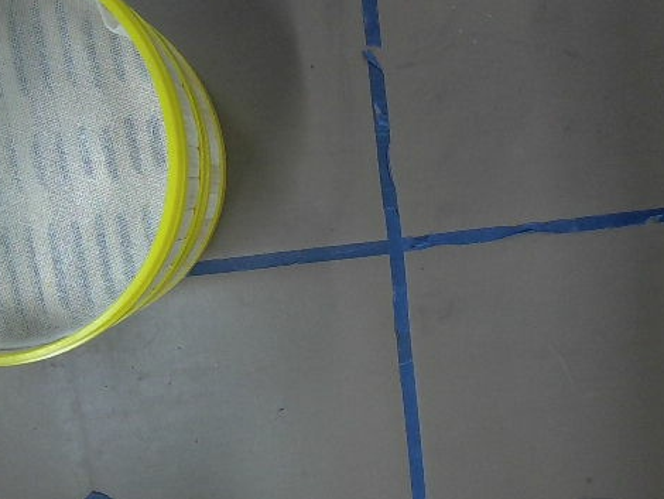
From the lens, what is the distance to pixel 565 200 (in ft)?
1.476

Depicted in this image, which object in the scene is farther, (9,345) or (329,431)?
(329,431)

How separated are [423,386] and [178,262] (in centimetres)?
19.6

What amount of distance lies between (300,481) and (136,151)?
0.262 meters

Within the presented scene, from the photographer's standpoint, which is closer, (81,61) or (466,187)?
(81,61)

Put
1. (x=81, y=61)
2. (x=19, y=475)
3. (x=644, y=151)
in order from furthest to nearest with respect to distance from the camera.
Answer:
(x=19, y=475) > (x=644, y=151) > (x=81, y=61)

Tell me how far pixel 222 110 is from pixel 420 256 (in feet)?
0.547

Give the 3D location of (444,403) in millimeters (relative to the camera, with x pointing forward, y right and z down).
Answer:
(465, 80, 110)

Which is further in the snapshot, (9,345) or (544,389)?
(544,389)

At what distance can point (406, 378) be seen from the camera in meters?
0.464

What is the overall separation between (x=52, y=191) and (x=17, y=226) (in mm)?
29

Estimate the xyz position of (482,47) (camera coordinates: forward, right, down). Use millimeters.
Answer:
(440, 99, -133)

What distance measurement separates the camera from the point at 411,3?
1.438ft

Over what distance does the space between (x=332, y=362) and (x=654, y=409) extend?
231 millimetres

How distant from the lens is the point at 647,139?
1.460 feet

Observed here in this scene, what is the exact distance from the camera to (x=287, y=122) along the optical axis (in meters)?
0.447

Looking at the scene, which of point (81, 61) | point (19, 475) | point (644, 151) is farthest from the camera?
point (19, 475)

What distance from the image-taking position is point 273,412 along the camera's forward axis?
1.534 ft

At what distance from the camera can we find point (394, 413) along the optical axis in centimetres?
46.6

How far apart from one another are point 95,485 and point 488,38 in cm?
41.9

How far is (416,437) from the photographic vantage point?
18.42 inches

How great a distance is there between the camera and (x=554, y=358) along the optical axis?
461mm

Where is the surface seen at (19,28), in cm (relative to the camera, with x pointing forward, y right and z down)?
(35.6, -16.7, -11.8)
